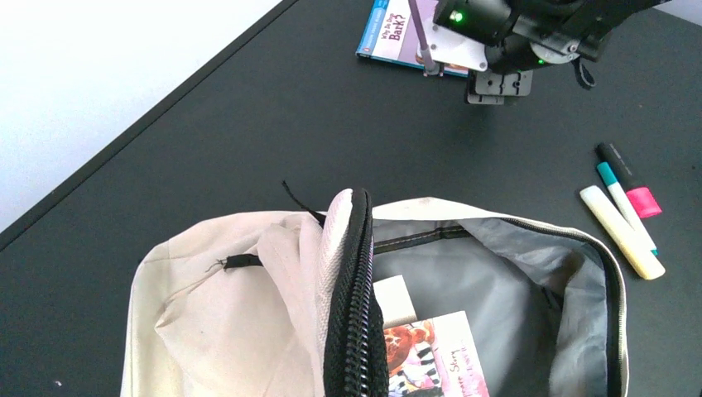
Give the 3D distance separating point (576, 220) and point (314, 52). Roughly is fine.
I'd say 43 centimeters.
What's the camera depth reading for point (180, 21)? Roughly is fine.
Looks like 48 centimeters.
Tell me the distance between the camera and point (16, 193). Roughly is fine.
Somewhere near 43 centimeters.
Depth to point (314, 52), please. Roughly is fine.
I'd say 55 centimeters.
Camera-to-point (453, 190) range? Roughly is fine.
Approximately 45 centimeters.
For this image, determine the depth of point (338, 185). Roughly is fine.
I'd estimate 45 centimeters.
